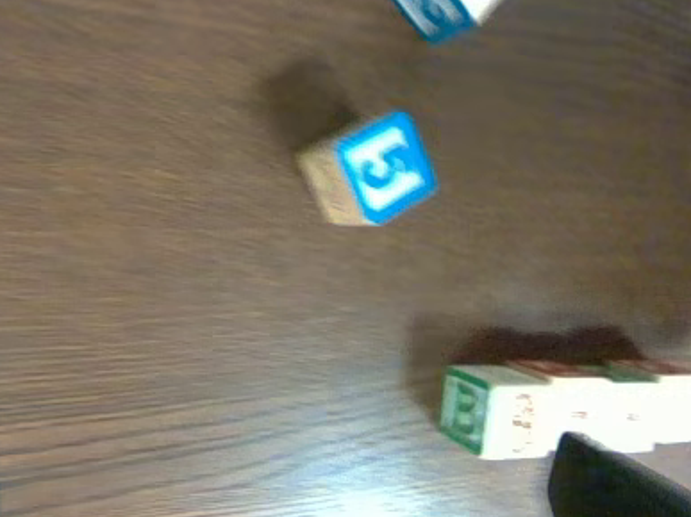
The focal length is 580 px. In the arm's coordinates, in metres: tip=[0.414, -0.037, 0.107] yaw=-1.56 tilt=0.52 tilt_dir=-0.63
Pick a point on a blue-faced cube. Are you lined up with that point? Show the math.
Blue-faced cube: pixel (366, 170)
Spot straight below the gripper: (161, 341)
Offset right in the image ≈ 0.064 m
Offset up in the image ≈ 0.060 m
Image right, in the arm's axes = (cos(yaw), sin(yaw)) = (cos(-1.56), sin(-1.56)) = (0.011, -1.000)
Image up, in the arm's axes = (-sin(yaw), cos(yaw)) = (1.000, 0.011)
Move = offset right × image right + offset up × image up = 0.064 × (0.011, -1.000) + 0.060 × (1.000, 0.011) = (0.061, -0.063) m
New position = tip + move = (0.414, -0.037) + (0.061, -0.063) = (0.475, -0.100) m
Distance to move = √(0.061² + (-0.063)²) = 0.088 m
Lined up (within 0.02 m)? 0.088 ≥ 0.02, so no
